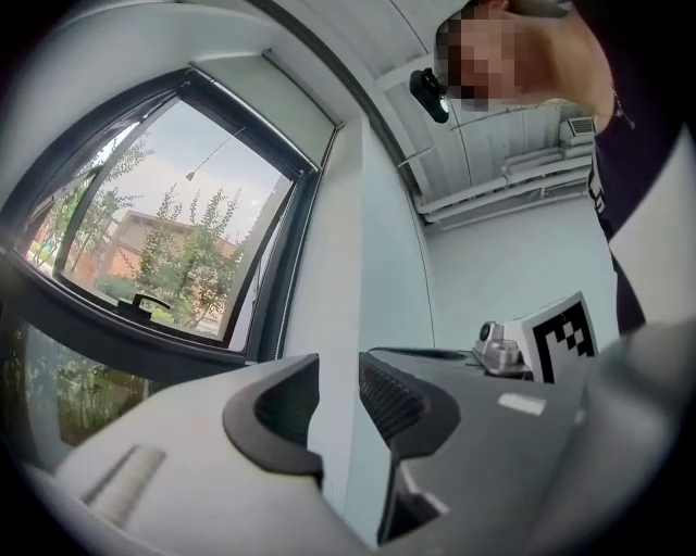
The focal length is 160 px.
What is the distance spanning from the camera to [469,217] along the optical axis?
161.1 cm

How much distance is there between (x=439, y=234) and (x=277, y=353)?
212.2 centimetres

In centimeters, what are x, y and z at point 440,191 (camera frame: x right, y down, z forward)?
(114.9, -99.2, 165.9)

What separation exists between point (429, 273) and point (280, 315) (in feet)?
3.484

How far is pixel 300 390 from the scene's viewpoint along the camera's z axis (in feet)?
0.272

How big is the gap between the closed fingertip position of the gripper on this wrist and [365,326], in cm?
19.2

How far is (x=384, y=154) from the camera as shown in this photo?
1.075 metres

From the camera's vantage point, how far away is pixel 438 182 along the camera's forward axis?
5.126 ft

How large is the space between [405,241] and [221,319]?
80.1cm

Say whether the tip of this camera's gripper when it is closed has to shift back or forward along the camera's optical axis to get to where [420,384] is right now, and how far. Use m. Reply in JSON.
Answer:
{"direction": "back", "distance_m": 0.052}

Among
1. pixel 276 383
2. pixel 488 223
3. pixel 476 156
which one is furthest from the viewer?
pixel 488 223

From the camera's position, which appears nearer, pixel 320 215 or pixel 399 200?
pixel 320 215

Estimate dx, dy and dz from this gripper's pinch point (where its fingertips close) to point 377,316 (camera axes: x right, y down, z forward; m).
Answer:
(0.064, 0.035, 0.227)

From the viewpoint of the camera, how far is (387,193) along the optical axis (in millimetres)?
701

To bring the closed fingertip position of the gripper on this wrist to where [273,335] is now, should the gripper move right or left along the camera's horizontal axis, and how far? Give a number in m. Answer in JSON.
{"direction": "left", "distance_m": 0.186}

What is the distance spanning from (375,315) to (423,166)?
1792 mm

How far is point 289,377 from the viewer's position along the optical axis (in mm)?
75

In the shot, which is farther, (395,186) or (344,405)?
(395,186)

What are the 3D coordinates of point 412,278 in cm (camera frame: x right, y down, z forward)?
(29.7, 1.5, 67.9)

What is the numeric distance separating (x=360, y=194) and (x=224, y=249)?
1.598 feet

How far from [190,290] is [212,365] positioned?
0.274 meters

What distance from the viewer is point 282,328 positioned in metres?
0.402

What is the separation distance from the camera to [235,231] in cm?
52.6

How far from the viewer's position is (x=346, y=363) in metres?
0.264

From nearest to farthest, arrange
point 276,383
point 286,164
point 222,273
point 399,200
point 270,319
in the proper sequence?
point 276,383, point 270,319, point 222,273, point 286,164, point 399,200

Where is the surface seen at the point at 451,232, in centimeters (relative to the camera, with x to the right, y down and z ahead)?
(130.4, -51.1, 174.8)

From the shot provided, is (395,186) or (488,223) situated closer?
(395,186)
